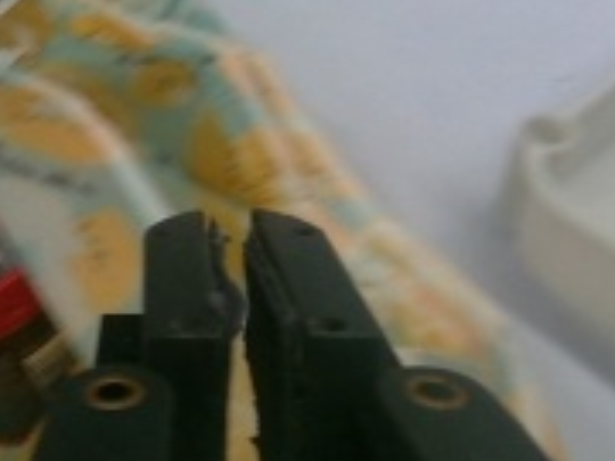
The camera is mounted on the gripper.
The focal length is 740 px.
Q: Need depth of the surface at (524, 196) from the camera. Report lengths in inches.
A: I'd estimate 9.4 in.
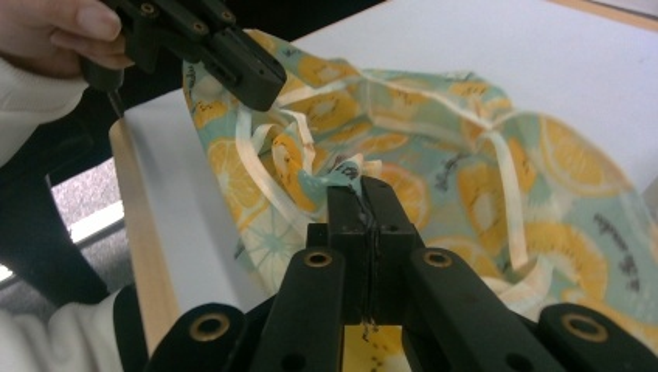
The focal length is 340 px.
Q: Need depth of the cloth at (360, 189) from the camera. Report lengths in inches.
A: I'd estimate 4.1 in.
